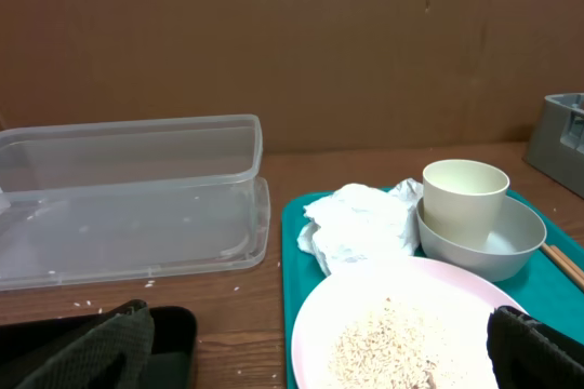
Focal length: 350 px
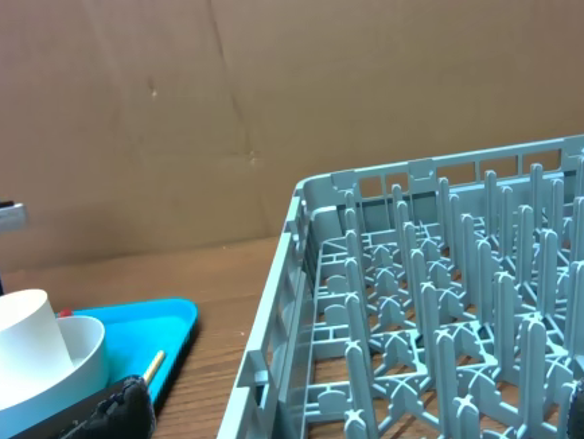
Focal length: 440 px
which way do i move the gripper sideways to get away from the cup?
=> Right
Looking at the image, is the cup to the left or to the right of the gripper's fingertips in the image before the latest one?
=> Right
